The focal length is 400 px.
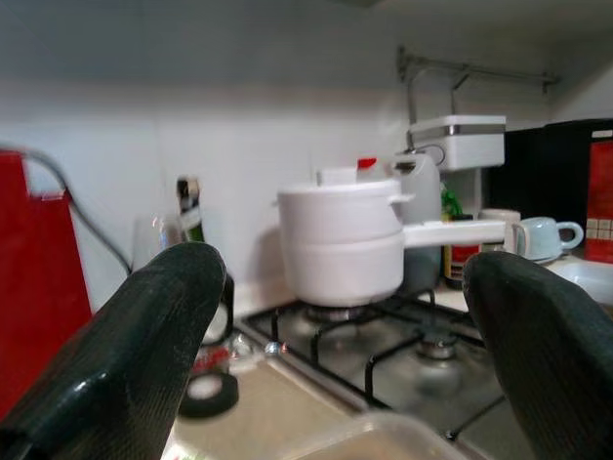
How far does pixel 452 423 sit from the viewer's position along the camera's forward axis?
362 mm

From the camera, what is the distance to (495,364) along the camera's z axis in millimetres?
86

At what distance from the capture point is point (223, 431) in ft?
1.256

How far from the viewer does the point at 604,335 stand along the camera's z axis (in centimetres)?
6.0

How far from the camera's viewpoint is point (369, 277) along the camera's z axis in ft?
1.844

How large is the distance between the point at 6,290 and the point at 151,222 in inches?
6.63

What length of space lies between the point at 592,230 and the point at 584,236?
0.134 ft

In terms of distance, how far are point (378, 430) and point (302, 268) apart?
30.9cm

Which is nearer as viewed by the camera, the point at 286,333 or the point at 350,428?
the point at 350,428

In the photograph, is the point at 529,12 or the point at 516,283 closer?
the point at 516,283

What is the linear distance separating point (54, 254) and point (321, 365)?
0.311m

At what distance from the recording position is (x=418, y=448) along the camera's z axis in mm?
270

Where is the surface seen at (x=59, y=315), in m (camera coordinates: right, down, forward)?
(-0.234, 0.081, 0.375)

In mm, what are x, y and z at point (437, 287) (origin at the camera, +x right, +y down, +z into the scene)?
(250, 110, 754)

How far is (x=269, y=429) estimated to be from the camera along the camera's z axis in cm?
38.1

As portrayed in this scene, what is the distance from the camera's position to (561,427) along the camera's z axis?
2.55 inches

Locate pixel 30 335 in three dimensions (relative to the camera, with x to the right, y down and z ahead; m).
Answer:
(-0.250, 0.095, 0.358)

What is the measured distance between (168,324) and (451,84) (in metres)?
1.102

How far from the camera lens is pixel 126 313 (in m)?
0.064

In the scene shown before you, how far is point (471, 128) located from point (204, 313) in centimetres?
93.3

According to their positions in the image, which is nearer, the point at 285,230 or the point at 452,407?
the point at 452,407

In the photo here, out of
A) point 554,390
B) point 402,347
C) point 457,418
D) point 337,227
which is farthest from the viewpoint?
point 337,227

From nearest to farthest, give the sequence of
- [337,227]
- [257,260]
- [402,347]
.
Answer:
[402,347] → [337,227] → [257,260]
